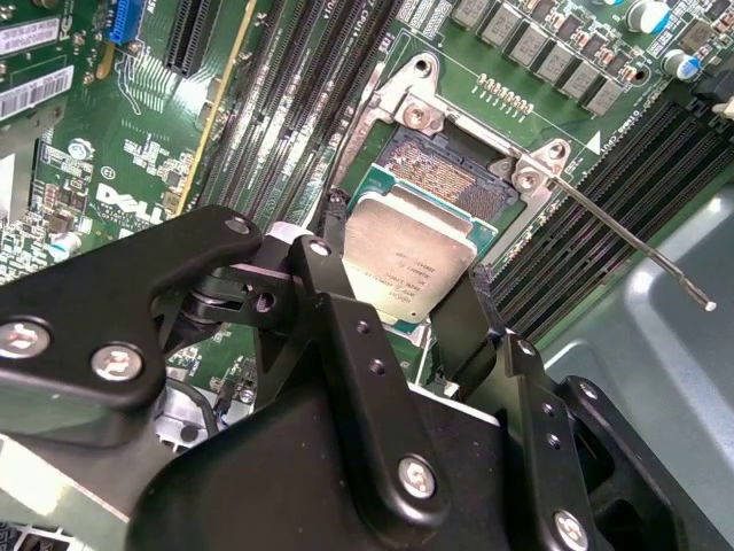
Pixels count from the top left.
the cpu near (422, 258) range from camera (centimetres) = 15
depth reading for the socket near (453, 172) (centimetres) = 16
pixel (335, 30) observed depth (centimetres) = 14
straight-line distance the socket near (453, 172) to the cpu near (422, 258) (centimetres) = 4
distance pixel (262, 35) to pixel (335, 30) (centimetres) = 2
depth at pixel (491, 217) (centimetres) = 17
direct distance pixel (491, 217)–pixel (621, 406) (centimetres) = 9
